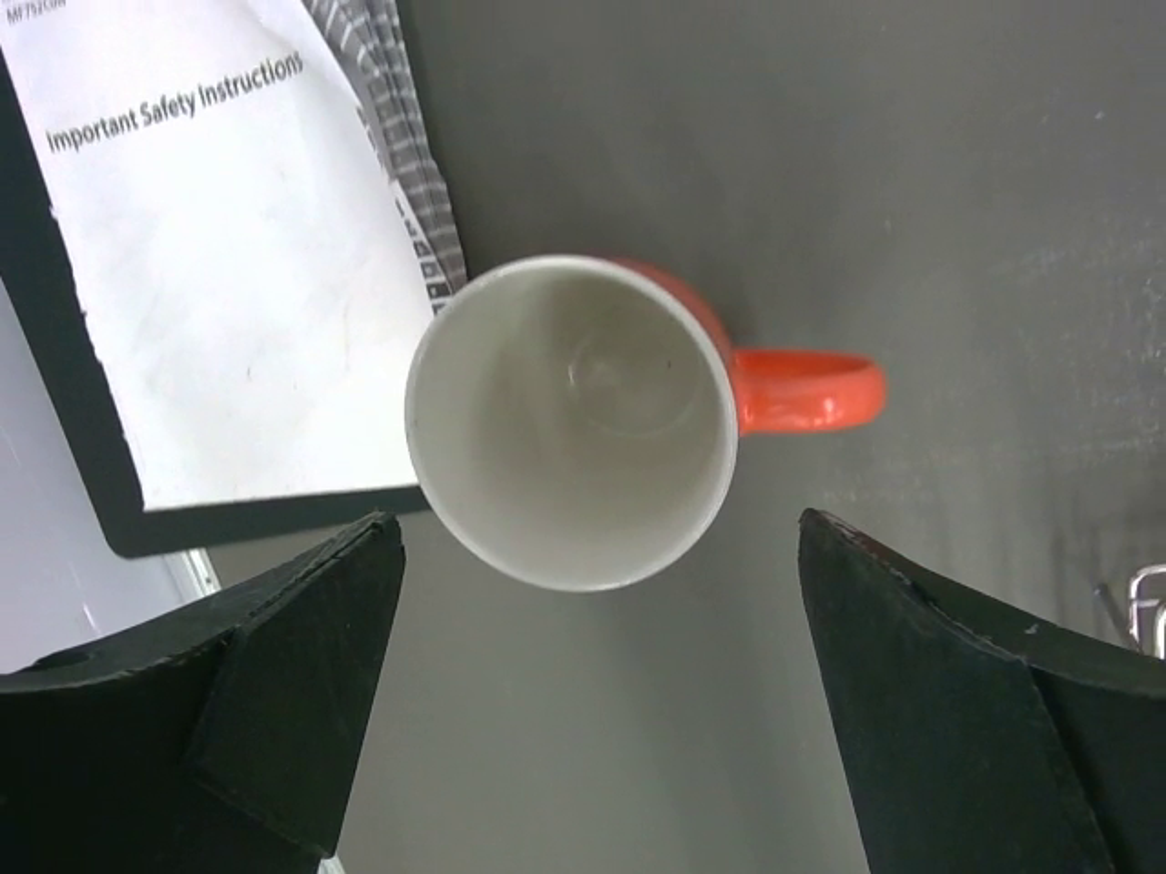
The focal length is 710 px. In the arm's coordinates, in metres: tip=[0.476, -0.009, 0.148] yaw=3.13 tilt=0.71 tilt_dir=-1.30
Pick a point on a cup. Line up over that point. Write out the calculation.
Cup: at (585, 399)
Where the gripper would land: (678, 427)
Gap right in the picture ≈ -0.037 m
Gap up in the picture ≈ 0.009 m
Picture right, in the arm's axes = (cos(yaw), sin(yaw)) = (cos(3.13), sin(3.13)) = (-1.000, 0.012)
Picture up, in the arm's axes = (-sin(yaw), cos(yaw)) = (-0.012, -1.000)
Move = gap right * picture right + gap up * picture up = -0.037 * (-1.000, 0.012) + 0.009 * (-0.012, -1.000) = (0.037, -0.009) m
New position = tip + move = (0.476, -0.009) + (0.037, -0.009) = (0.513, -0.018) m
Length of the move = sqrt(0.037^2 + (-0.009)^2) = 0.038 m
Lined up already (within 0.02 m)? 0.038 >= 0.02, so no
